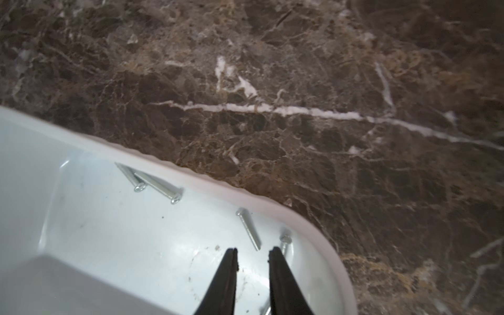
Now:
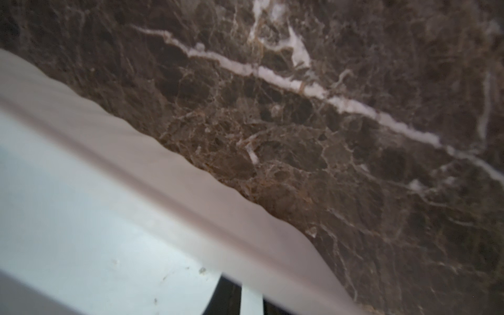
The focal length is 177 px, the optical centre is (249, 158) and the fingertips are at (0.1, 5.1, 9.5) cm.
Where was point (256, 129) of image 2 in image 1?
[233, 141]
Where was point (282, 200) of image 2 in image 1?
[261, 184]
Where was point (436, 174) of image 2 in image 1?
[367, 138]
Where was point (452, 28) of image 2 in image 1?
[341, 45]
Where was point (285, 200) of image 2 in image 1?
[263, 184]
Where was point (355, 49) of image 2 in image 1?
[282, 76]
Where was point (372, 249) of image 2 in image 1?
[337, 205]
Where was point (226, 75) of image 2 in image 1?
[208, 114]
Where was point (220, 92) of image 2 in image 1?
[206, 125]
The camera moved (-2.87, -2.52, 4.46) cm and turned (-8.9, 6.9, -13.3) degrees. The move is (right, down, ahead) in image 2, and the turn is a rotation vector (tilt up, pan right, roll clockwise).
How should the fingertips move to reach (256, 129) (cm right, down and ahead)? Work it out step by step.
In image 1: (233, 141)
Lens distortion: small
Without the rotation = (233, 141) rotated by (8.9, -6.9, 13.3) degrees = (218, 106)
Parallax in x = 218 - 256 = -38 px
Pixels from centre = 218 - 249 = -31 px
Depth = (focal length * move right - pixels from centre * move ahead) / parallax = (177 * (-2.87) - (-31) * 4.46) / (-38) = (-507.99 - (-138.26)) / (-38) = -369.73 / (-38) = 9.7 cm
Right of the camera = (x - centre x) * depth / focal length = (256 - 249) * 9.7 / 177 = 0.4 cm
Down from the camera = (y - centre y) * depth / focal length = (129 - 158) * 9.7 / 177 = -1.6 cm
From the fingertips = (right, down, depth) - fingertips = (0.4, -1.6, 9.7) - (0.1, 5.1, 9.5) = (0.3, -6.7, 0.2) cm
Would the fingertips close on that exact spot? no
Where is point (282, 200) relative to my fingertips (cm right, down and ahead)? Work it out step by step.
In image 1: (261, 184)
Lens distortion: small
Without the rotation = (261, 184) rotated by (8.9, -6.9, 13.3) degrees = (237, 156)
Parallax in x = 237 - 282 = -45 px
Pixels from centre = 237 - 249 = -12 px
Depth = (focal length * move right - pixels from centre * move ahead) / parallax = (177 * (-2.87) - (-12) * 4.46) / (-45) = (-507.99 - (-53.52)) / (-45) = -454.47 / (-45) = 10.1 cm
Right of the camera = (x - centre x) * depth / focal length = (282 - 249) * 10.1 / 177 = 1.9 cm
Down from the camera = (y - centre y) * depth / focal length = (200 - 158) * 10.1 / 177 = 2.4 cm
From the fingertips = (right, down, depth) - fingertips = (1.9, 2.4, 10.1) - (0.1, 5.1, 9.5) = (1.8, -2.7, 0.6) cm
Would the fingertips close on that exact spot? no
